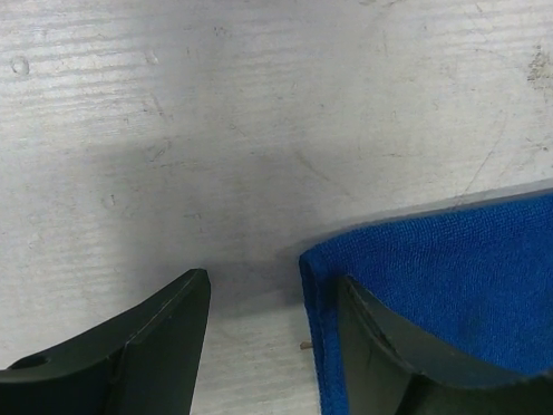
**Question:** What is the depth value of the spot at column 442, row 2?
**Answer:** around 14.0cm

**Question:** So how far away from us is the spot at column 226, row 47 in this picture?
**Answer:** around 13.2cm

**Question:** Let me check the distance from the spot at column 309, row 60 to the spot at column 226, row 47.
**Answer:** around 2.6cm

**Question:** Given the spot at column 532, row 141 and the spot at column 170, row 112, return the one farther from the camera.
**Answer:** the spot at column 532, row 141

**Question:** What's the depth of the spot at column 309, row 60 in this frame?
**Answer:** around 13.8cm

**Question:** Taking depth into account, what's the distance between the spot at column 532, row 141 and the spot at column 170, row 112?
**Answer:** around 13.0cm

